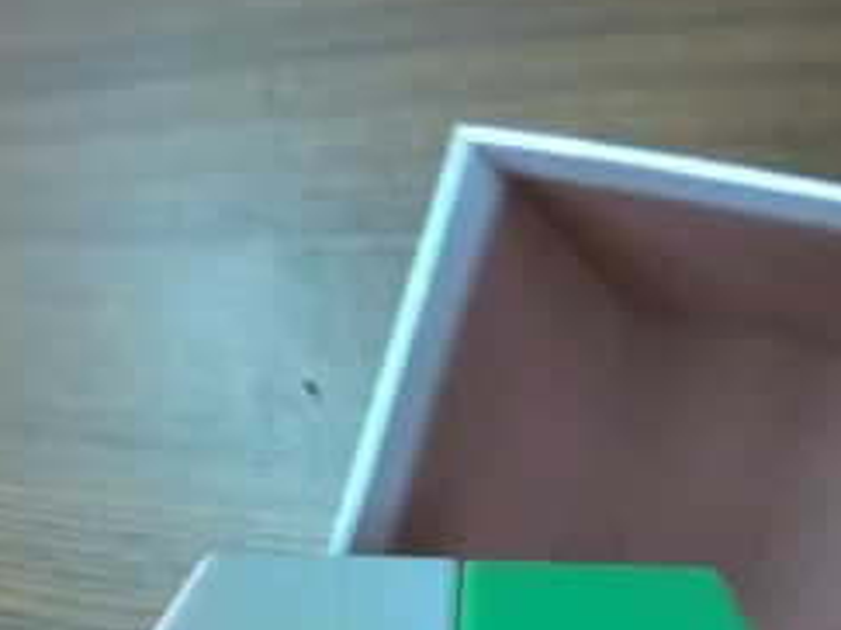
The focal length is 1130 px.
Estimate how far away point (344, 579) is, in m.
0.101
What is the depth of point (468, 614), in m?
0.094
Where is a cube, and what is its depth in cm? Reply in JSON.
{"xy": [562, 621], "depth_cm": 9.3}
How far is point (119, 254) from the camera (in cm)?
28.4
